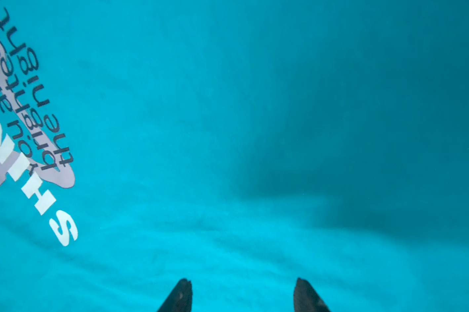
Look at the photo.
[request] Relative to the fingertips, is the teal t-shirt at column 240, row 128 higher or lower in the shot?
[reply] higher
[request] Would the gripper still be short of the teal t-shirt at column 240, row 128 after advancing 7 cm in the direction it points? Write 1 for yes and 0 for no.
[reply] 0
